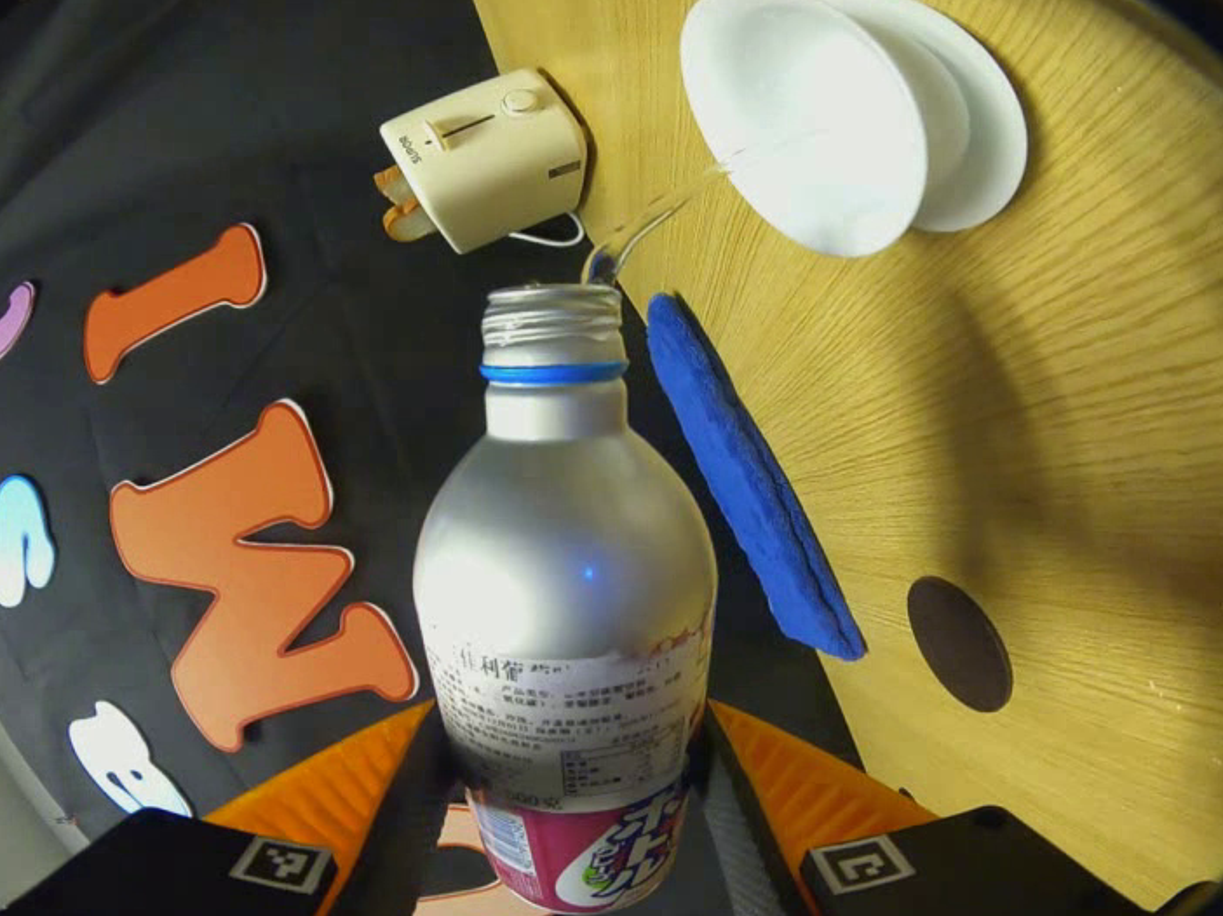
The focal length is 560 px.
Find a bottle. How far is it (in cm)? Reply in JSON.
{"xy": [568, 575], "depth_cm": 8.1}
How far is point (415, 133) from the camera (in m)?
0.31
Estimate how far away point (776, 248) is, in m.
0.23
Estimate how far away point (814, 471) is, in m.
0.33
